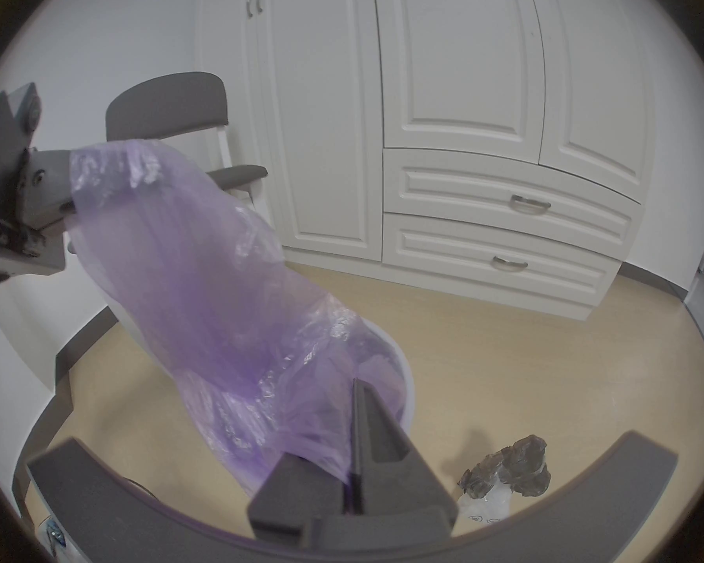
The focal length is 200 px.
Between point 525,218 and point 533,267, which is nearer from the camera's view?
point 525,218

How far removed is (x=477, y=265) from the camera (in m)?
0.560

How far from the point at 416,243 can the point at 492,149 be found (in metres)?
0.335

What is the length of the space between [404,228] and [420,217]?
2.37 inches

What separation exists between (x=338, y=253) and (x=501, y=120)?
63.8 cm

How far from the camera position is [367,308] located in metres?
0.638

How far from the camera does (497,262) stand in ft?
1.726

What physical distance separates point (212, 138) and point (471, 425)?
1284 millimetres

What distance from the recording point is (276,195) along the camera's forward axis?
70.9 cm

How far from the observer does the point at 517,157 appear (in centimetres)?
35.8

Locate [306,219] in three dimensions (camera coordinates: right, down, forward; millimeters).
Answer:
(-165, -227, 717)

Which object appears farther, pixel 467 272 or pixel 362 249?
pixel 362 249

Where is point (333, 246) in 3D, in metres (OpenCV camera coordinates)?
(-0.068, -0.130, 0.741)

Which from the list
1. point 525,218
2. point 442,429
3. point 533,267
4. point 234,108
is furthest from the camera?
point 234,108

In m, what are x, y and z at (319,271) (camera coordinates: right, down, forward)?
(-0.133, -0.042, 0.830)

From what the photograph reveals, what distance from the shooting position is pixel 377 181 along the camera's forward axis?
21.27 inches

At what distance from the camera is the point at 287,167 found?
24.34 inches

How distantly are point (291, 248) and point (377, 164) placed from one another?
0.505 metres

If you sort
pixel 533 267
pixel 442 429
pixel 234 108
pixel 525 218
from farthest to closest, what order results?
pixel 234 108 → pixel 533 267 → pixel 525 218 → pixel 442 429

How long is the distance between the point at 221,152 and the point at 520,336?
42.21 inches

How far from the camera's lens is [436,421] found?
0.348m

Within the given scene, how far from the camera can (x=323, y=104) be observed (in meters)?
0.458

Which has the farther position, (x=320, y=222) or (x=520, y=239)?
(x=320, y=222)
